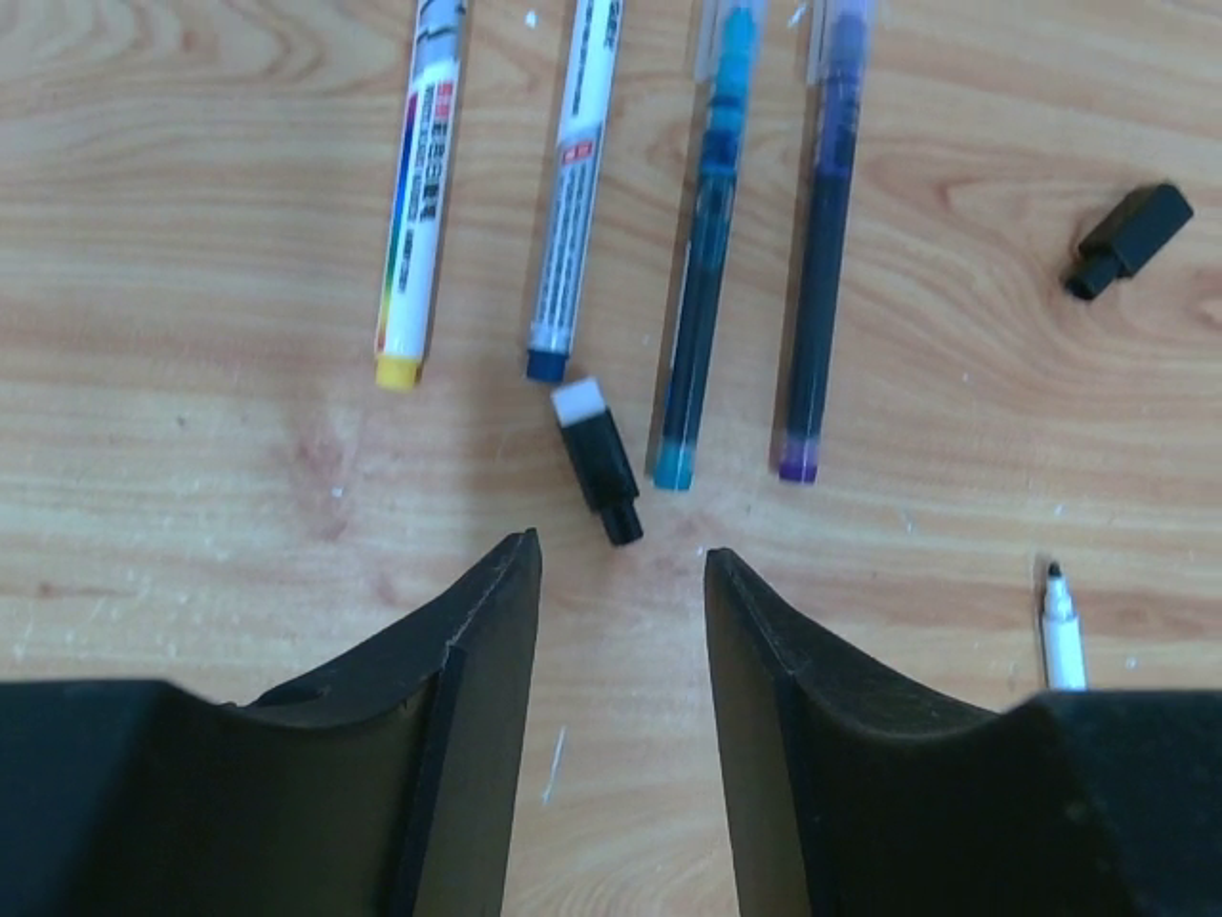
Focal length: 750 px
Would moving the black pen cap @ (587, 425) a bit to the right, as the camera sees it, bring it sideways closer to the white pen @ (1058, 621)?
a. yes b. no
a
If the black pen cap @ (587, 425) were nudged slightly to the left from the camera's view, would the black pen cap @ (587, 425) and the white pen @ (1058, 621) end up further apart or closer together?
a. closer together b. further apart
b
